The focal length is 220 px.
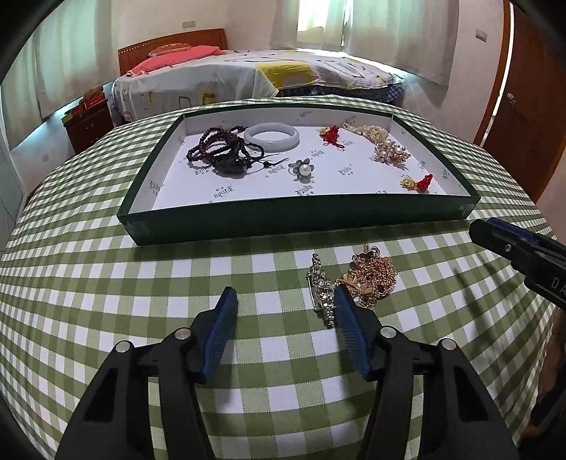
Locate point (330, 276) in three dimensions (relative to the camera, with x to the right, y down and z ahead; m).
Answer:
(0.029, 0.026, 0.139)

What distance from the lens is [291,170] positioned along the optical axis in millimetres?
212

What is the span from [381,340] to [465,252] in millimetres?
162

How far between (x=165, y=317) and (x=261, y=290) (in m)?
0.064

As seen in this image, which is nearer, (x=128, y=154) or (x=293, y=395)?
(x=293, y=395)

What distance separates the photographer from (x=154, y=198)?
6.93 inches

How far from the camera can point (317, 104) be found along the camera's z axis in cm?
27.1

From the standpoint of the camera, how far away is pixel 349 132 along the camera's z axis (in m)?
0.289

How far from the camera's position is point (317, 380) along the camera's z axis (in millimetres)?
97

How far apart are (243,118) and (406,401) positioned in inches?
12.85

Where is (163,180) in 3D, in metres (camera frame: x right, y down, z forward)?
(-0.128, -0.059, 0.196)

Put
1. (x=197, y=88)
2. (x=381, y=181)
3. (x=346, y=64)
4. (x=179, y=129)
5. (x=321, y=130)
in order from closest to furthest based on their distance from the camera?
(x=381, y=181)
(x=179, y=129)
(x=321, y=130)
(x=197, y=88)
(x=346, y=64)

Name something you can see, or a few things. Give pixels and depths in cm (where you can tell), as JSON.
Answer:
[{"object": "red knot charm", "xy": [331, 134], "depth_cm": 25.7}, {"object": "dark green tray", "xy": [283, 219], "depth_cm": 14.6}, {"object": "pale bangle", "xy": [271, 137]}, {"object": "pearl brooch", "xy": [391, 154], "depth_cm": 23.2}, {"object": "pearl strand", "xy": [371, 133]}, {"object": "rhinestone pin", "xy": [322, 290], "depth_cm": 12.6}]

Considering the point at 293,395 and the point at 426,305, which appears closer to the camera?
the point at 293,395

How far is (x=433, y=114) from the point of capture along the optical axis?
1201 millimetres

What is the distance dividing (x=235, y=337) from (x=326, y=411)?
66mm

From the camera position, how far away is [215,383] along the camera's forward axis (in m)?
0.092

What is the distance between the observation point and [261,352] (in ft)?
0.348
